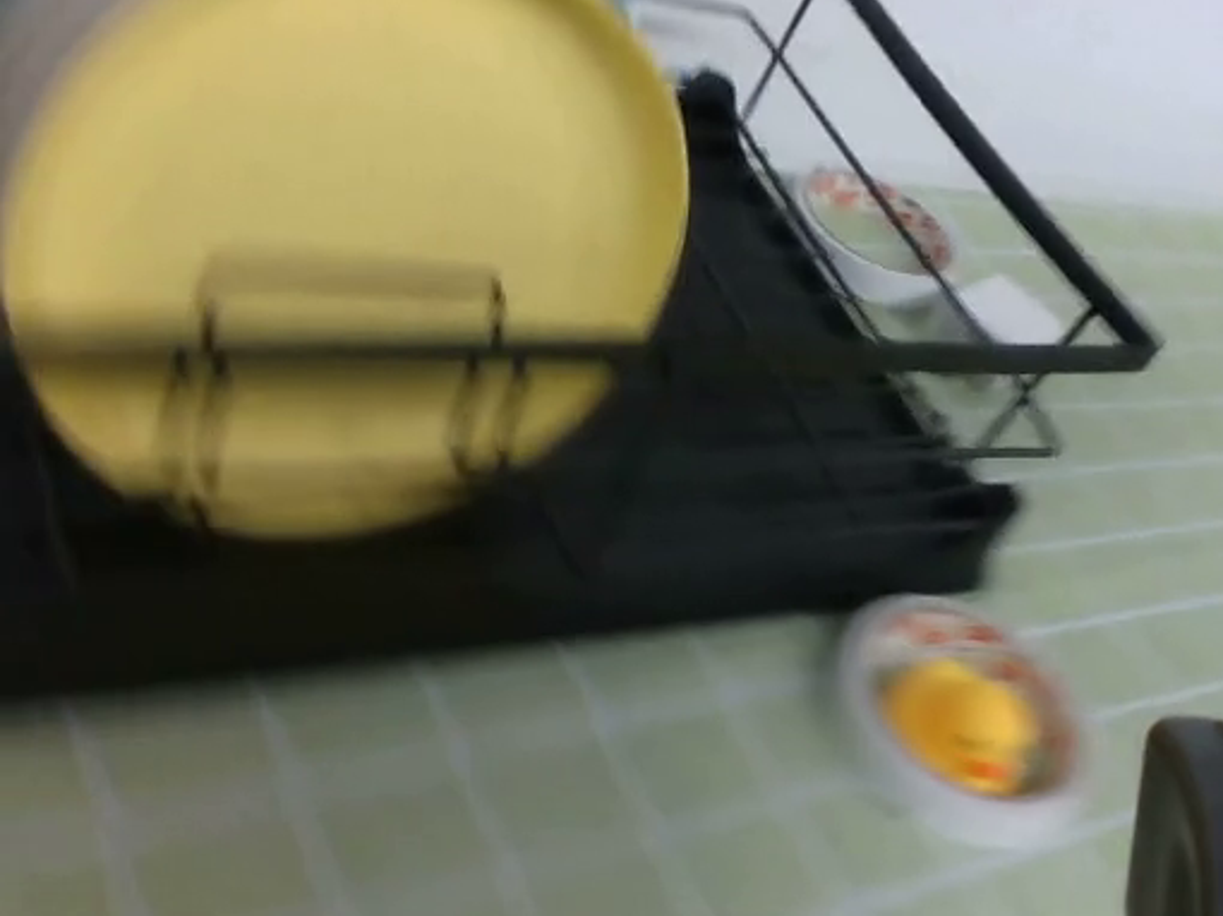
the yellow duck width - 5.4 cm
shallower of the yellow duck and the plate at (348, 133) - the plate
